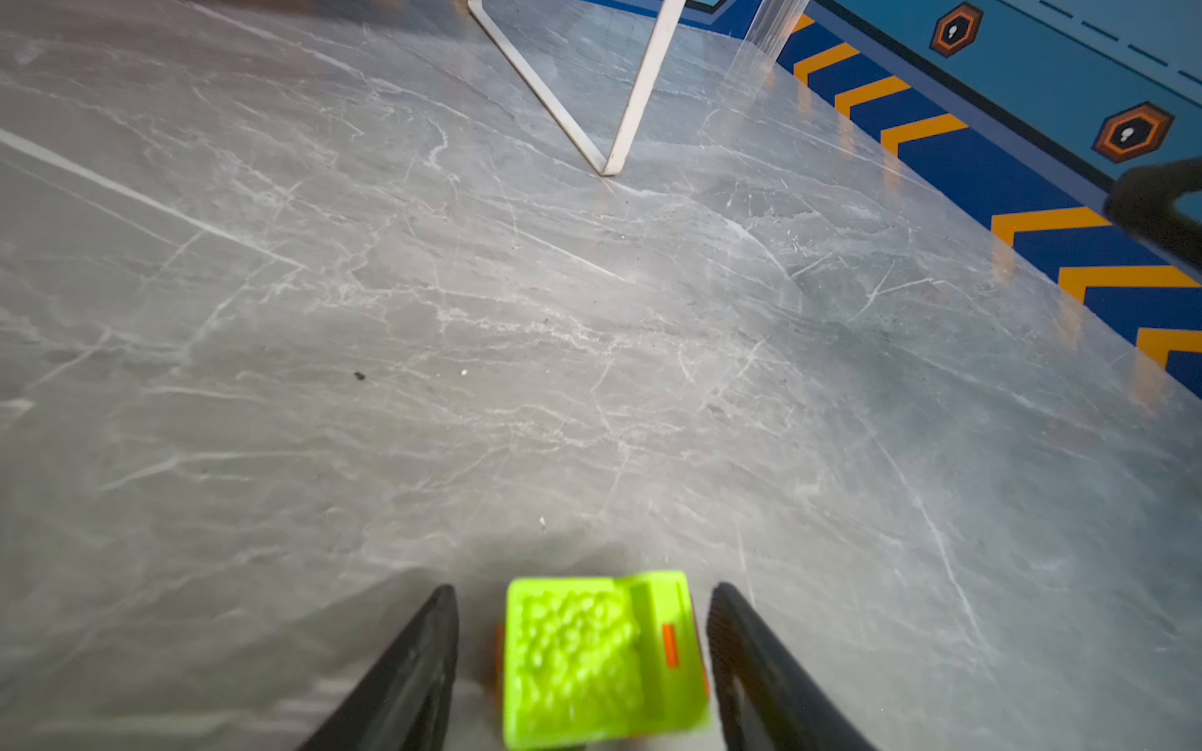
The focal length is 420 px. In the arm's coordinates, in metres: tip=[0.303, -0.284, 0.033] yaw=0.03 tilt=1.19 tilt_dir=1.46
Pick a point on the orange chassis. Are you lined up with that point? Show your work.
Orange chassis: at (671, 639)
Spot straight below the gripper: (582, 611)
Gap right in the image ≈ 0.013 m
Gap up in the image ≈ -0.006 m
Image right, in the arm's axes = (cos(yaw), sin(yaw)) = (cos(0.03), sin(0.03)) = (1.000, 0.030)
Image up, in the arm's axes = (-sin(yaw), cos(yaw)) = (-0.030, 1.000)
Move = gap right × image right + gap up × image up = 0.013 × (1.000, 0.030) + (-0.006) × (-0.030, 1.000) = (0.013, -0.006) m
New position = tip + move = (0.303, -0.284) + (0.013, -0.006) = (0.316, -0.290) m
Distance to move = √(0.013² + (-0.006)²) = 0.014 m
Lined up (within 0.02 m)? 0.014 < 0.02, so yes
